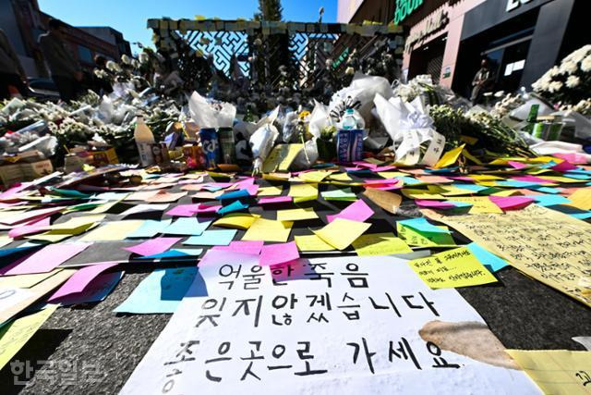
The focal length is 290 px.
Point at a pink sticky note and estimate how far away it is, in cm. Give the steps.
Location: (48, 258)
Endpoints: (6, 274), (89, 243)
Apparent size = √((89 − 6)² + (274 − 243)²) = 89 px
Real size ≈ 10.1 cm
Distance from the camera = focal length × real size ÷ apparent size = 290 × 10.1 ÷ 89 = 32.9 cm
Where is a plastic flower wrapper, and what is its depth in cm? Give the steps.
Location: (410, 130)
Endpoints: (378, 94), (435, 163)
Apparent size = √((435 − 378)² + (163 − 94)²) = 89 px
Real size ≈ 22.4 cm
Distance from the camera = focal length × real size ÷ apparent size = 290 × 22.4 ÷ 89 = 73.0 cm
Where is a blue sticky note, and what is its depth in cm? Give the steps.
Location: (159, 291)
Endpoints: (114, 312), (196, 271)
Apparent size = √((196 − 114)² + (312 − 271)²) = 92 px
Real size ≈ 8.7 cm
Distance from the camera = focal length × real size ÷ apparent size = 290 × 8.7 ÷ 92 = 27.4 cm
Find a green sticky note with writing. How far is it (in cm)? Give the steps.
Location: (424, 237)
Endpoints: (396, 230), (455, 243)
Apparent size = √((455 − 396)² + (243 − 230)²) = 60 px
Real size ≈ 7.3 cm
Distance from the camera = focal length × real size ÷ apparent size = 290 × 7.3 ÷ 60 = 35.3 cm
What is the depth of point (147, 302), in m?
0.266
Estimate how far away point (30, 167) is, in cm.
69.1
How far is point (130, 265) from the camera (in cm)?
31.8
